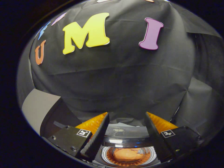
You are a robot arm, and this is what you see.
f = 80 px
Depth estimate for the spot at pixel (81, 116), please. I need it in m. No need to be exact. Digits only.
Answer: 1.00
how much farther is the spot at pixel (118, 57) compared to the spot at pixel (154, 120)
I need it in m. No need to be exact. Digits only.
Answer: 0.36
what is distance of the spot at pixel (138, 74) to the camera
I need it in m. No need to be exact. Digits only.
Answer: 0.52
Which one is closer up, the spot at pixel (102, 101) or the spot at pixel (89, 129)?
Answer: spot at pixel (89, 129)
